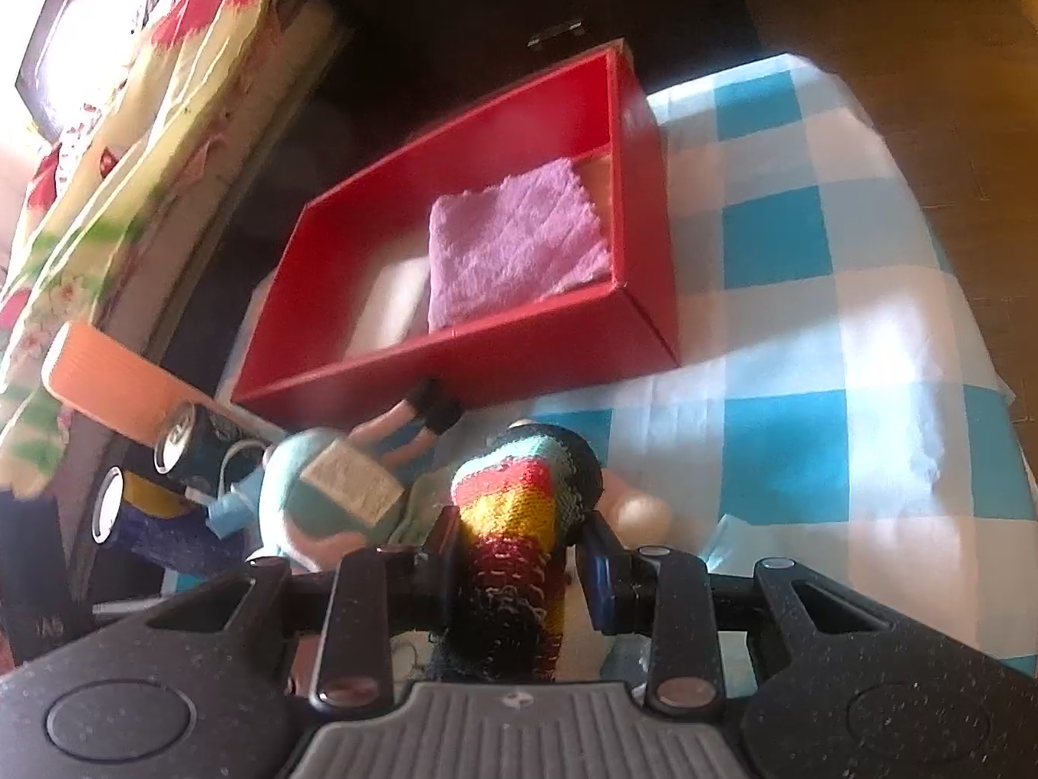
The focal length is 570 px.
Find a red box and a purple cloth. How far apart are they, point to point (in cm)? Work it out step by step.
Red box: at (587, 110), depth ≈ 32.8 cm
Purple cloth: at (514, 242), depth ≈ 33.3 cm
Offset in the image plane ≈ 9.9 cm
Depth offset = 33.3 − 32.8 = 0.5 cm
Distance = √(offset in the image plane² + depth offset²) = √(9.9² + 0.5²) = 9.9 cm
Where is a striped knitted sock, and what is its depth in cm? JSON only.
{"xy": [519, 499], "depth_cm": 11.9}
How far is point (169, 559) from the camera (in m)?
0.33
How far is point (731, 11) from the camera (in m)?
0.59
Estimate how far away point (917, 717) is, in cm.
4.4
